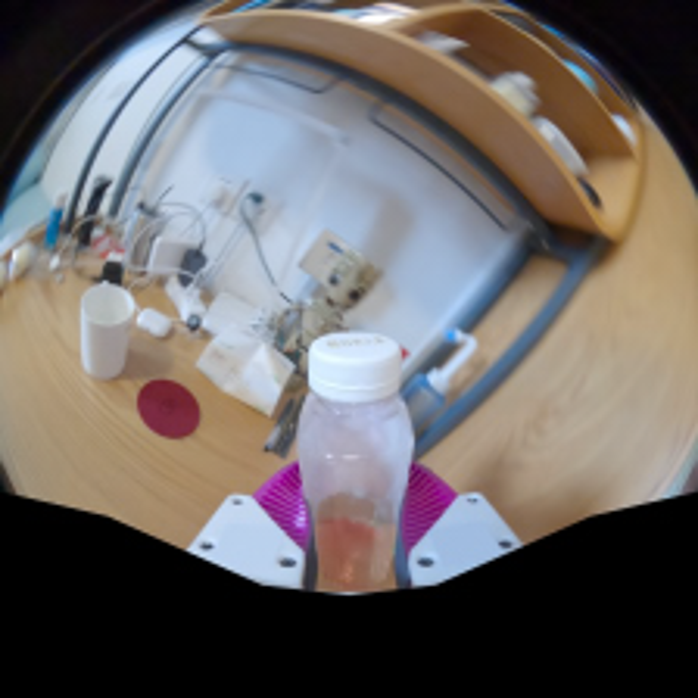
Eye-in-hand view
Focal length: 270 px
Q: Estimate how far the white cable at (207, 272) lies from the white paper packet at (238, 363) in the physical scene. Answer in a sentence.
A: Taking depth into account, the white paper packet at (238, 363) and the white cable at (207, 272) are 0.276 metres apart.
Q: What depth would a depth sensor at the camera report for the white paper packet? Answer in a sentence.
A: From the lens, the white paper packet is about 0.353 metres away.
